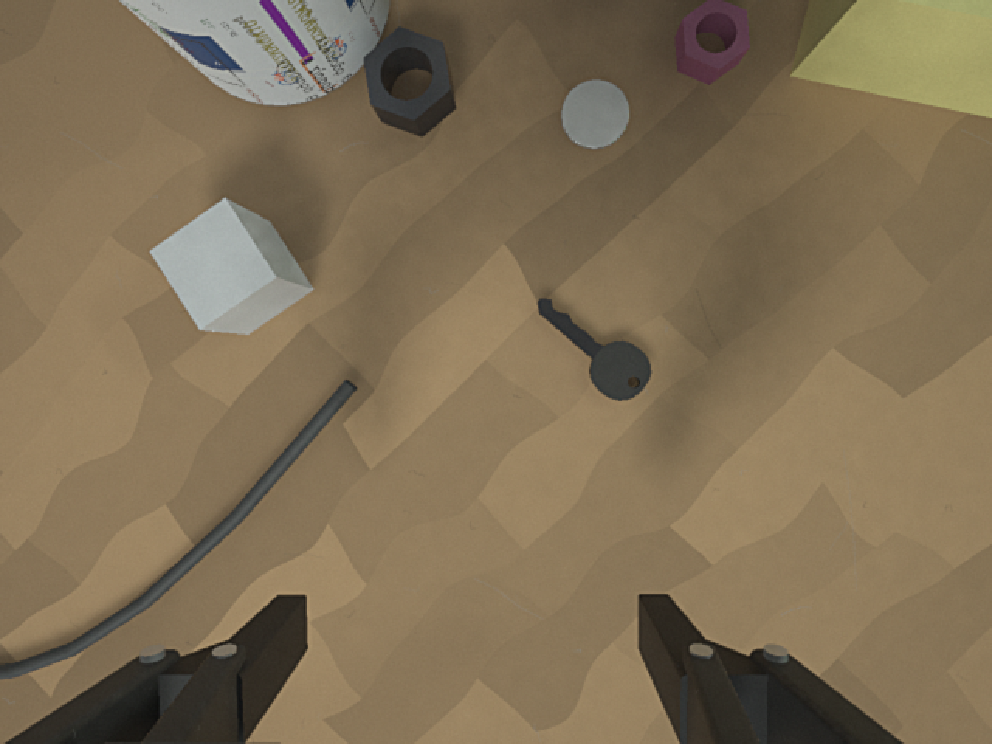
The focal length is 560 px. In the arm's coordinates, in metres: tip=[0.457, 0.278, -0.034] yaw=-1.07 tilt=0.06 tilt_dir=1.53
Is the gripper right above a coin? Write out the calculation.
Coin: pixel (595, 113)
Going straight down, the gripper lands at: (485, 566)
Error right in the picture ~ 0.039 m
Error up in the picture ~ 0.150 m
Picture right, in the arm's axes = (cos(yaw), sin(yaw)) = (cos(-1.07), sin(-1.07)) = (0.480, -0.877)
Picture up, in the arm's axes = (-sin(yaw), cos(yaw)) = (0.877, 0.480)
Move = error right * picture right + error up * picture up = 0.039 * (0.480, -0.877) + 0.150 * (0.877, 0.480) = (0.150, 0.038) m
Target = tip + move = (0.457, 0.278) + (0.150, 0.038) = (0.607, 0.316) m
Distance to move = sqrt(0.150**2 + 0.038**2) = 0.155 m
Lined up (within 0.02 m)? 0.155 >= 0.02, so no
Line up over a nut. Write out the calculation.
Nut: pixel (400, 61)
Going straight down, the gripper lands at: (485, 566)
Error right in the picture ~ -0.024 m
Error up in the picture ~ 0.167 m
Picture right, in the arm's axes = (cos(yaw), sin(yaw)) = (cos(-1.07), sin(-1.07)) = (0.480, -0.877)
Picture up, in the arm's axes = (-sin(yaw), cos(yaw)) = (0.877, 0.480)
Move = error right * picture right + error up * picture up = -0.024 * (0.480, -0.877) + 0.167 * (0.877, 0.480) = (0.135, 0.101) m
Target = tip + move = (0.457, 0.278) + (0.135, 0.101) = (0.592, 0.379) m
Distance to move = sqrt(0.135**2 + 0.101**2) = 0.169 m
Lined up before the move (within 0.02 m)? 0.169 >= 0.02, so no
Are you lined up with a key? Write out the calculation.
Key: pixel (605, 358)
Going straight down, the gripper lands at: (485, 566)
Error right in the picture ~ 0.041 m
Error up in the picture ~ 0.070 m
Picture right, in the arm's axes = (cos(yaw), sin(yaw)) = (cos(-1.07), sin(-1.07)) = (0.480, -0.877)
Picture up, in the arm's axes = (-sin(yaw), cos(yaw)) = (0.877, 0.480)
Move = error right * picture right + error up * picture up = 0.041 * (0.480, -0.877) + 0.070 * (0.877, 0.480) = (0.081, -0.002) m
Target = tip + move = (0.457, 0.278) + (0.081, -0.002) = (0.538, 0.276) m
Distance to move = sqrt(0.081**2 + (-0.002)**2) = 0.081 m
Lined up (within 0.02 m)? 0.081 >= 0.02, so no
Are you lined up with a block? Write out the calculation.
Block: pixel (231, 270)
Going straight down, the gripper lands at: (485, 566)
Error right in the picture ~ -0.071 m
Error up in the picture ~ 0.097 m
Picture right, in the arm's axes = (cos(yaw), sin(yaw)) = (cos(-1.07), sin(-1.07)) = (0.480, -0.877)
Picture up, in the arm's axes = (-sin(yaw), cos(yaw)) = (0.877, 0.480)
Move = error right * picture right + error up * picture up = -0.071 * (0.480, -0.877) + 0.097 * (0.877, 0.480) = (0.051, 0.109) m
Target = tip + move = (0.457, 0.278) + (0.051, 0.109) = (0.508, 0.387) m
Distance to move = sqrt(0.051**2 + 0.109**2) = 0.120 m
Lined up (within 0.02 m)? 0.120 >= 0.02, so no
